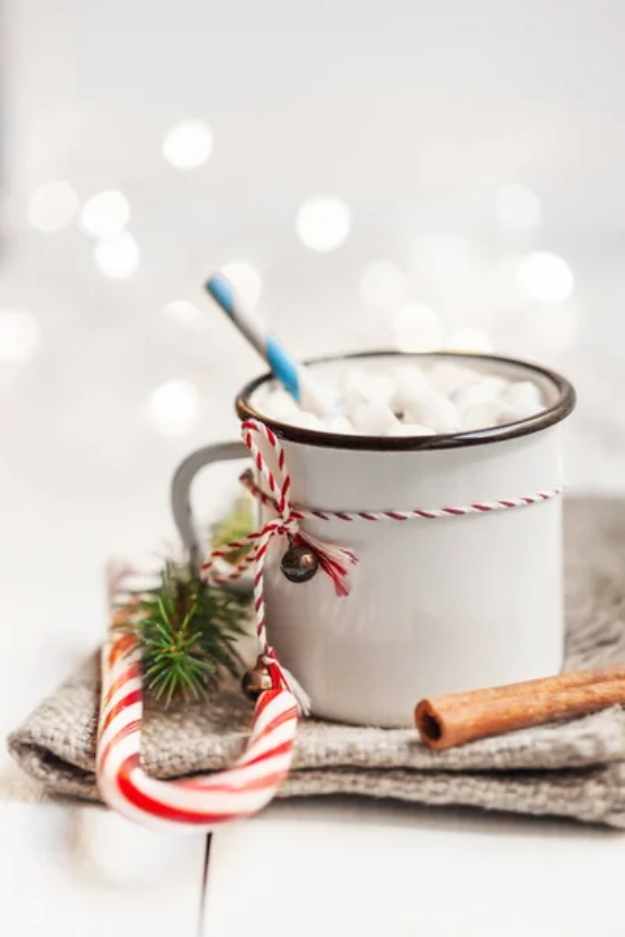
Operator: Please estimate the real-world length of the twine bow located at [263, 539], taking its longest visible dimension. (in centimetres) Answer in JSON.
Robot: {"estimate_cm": 7.2}
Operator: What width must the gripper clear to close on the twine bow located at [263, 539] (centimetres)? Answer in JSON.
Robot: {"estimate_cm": 3.5}
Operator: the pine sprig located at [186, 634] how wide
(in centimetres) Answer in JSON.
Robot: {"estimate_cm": 3.0}
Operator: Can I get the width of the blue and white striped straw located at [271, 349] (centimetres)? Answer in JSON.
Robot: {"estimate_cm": 0.6}
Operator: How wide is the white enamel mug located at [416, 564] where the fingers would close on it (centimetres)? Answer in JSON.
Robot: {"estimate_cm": 9.8}
